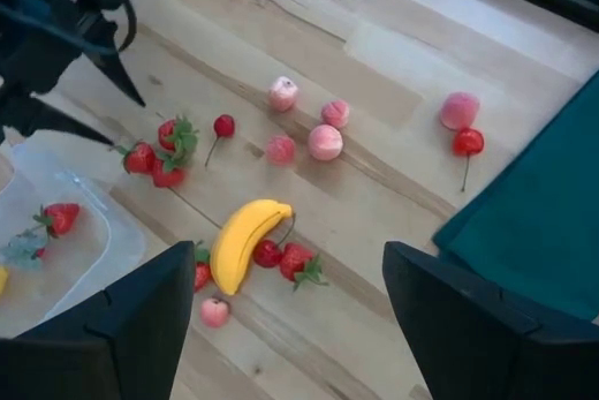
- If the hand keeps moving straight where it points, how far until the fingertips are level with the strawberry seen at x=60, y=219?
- About 25cm
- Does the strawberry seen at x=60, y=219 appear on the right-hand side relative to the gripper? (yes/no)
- No
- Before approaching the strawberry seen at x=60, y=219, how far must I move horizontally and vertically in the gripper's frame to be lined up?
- 22cm to the left / 10cm down
